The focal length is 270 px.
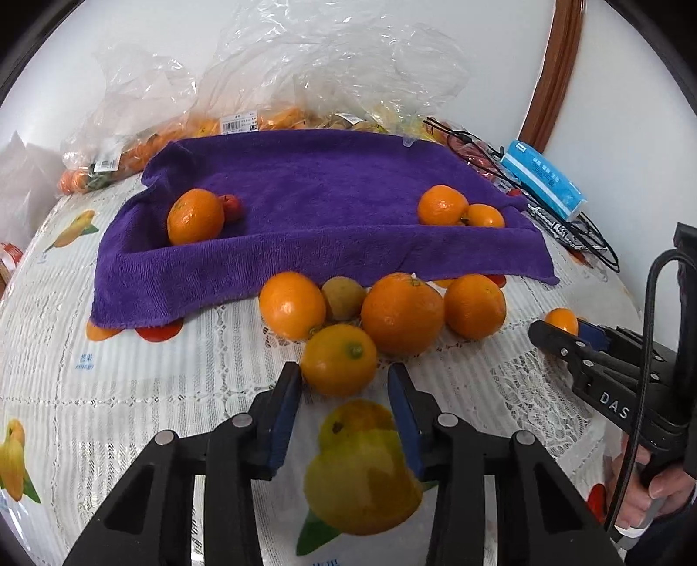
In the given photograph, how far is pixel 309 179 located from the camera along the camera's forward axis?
242 mm

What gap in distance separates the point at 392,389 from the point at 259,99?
35.6cm

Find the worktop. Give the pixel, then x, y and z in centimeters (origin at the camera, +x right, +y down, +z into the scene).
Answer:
(131, 392), at (-11.2, 4.7, 10.1)

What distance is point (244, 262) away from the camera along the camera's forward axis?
132mm

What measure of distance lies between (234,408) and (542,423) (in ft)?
0.572

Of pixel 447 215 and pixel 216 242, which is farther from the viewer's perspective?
pixel 447 215

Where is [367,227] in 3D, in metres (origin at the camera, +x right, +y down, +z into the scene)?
(0.013, -0.042, 0.147)

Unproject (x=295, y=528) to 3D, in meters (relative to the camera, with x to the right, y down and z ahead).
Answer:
(-0.020, 0.092, 0.078)

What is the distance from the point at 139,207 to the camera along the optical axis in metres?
0.135

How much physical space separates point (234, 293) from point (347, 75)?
29.7 centimetres

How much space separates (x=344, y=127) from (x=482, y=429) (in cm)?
37.2

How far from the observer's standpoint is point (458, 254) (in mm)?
175

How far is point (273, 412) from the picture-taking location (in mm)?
81

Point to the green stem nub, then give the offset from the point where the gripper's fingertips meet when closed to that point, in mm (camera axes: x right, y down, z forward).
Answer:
[356,351], offset (5, -15, -25)

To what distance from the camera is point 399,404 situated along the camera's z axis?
95mm

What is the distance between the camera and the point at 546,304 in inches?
7.58

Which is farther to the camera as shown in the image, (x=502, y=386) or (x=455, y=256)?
(x=455, y=256)

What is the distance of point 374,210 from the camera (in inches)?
8.69

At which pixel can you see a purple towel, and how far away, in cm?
(331, 209), 21.2 cm

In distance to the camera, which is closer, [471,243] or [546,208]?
[471,243]
